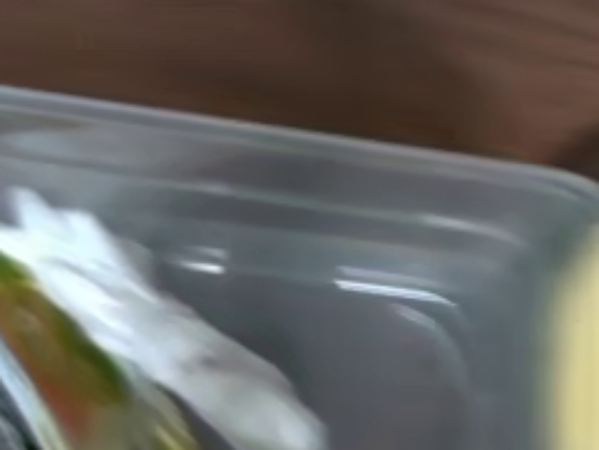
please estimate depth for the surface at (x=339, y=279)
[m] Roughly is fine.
0.27 m
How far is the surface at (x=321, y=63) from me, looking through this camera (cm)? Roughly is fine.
29 cm
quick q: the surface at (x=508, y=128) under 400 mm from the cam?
yes
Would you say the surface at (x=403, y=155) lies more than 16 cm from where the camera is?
yes
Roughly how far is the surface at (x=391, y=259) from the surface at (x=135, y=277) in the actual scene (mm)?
82 mm
